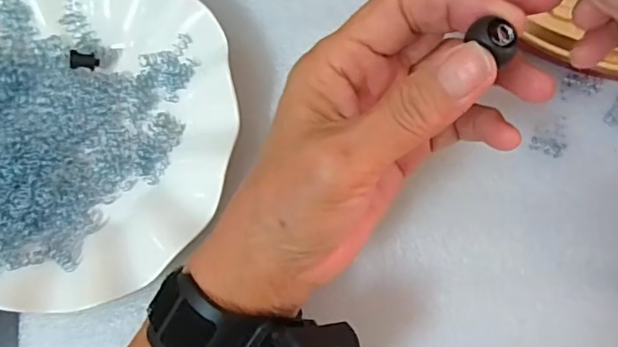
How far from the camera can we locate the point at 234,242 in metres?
0.21

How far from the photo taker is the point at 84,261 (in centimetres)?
27.6

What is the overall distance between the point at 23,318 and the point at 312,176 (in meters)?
0.20

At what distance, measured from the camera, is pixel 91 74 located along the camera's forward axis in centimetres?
29.5

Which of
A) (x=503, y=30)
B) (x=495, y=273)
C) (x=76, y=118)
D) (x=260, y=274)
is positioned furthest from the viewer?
(x=76, y=118)

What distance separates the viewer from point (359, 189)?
18.5 cm

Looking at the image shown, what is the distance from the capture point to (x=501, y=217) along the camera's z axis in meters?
0.26

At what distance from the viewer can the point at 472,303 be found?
25.9 centimetres

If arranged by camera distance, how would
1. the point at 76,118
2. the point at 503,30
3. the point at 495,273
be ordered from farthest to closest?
the point at 76,118 > the point at 495,273 > the point at 503,30

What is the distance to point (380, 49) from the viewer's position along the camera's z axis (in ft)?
0.65

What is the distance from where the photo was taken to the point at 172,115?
286mm

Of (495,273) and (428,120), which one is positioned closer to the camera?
(428,120)

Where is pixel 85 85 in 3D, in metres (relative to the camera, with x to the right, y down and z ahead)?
(-0.121, -0.047, 0.295)

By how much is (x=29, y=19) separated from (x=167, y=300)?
184mm

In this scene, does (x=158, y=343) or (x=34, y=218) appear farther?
(x=34, y=218)

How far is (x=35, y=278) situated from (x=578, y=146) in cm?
28.4

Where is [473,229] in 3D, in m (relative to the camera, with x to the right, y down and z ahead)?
(0.084, 0.029, 0.265)

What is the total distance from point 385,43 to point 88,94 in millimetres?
177

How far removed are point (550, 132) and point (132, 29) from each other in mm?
225

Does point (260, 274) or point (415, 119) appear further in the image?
point (260, 274)

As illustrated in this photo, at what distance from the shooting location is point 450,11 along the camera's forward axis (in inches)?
7.36

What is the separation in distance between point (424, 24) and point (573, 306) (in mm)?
160

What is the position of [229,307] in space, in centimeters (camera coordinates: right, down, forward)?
(-3.2, 5.5, 21.5)
